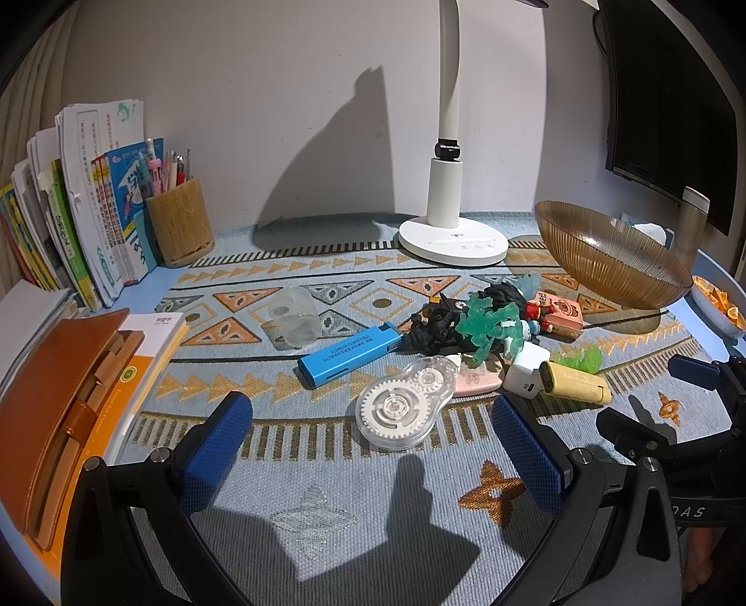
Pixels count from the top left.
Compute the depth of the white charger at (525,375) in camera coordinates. 17 cm
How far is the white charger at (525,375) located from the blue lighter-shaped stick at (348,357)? 12 cm
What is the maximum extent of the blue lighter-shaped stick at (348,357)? 8 cm
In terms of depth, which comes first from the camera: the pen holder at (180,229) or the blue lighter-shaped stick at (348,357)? The blue lighter-shaped stick
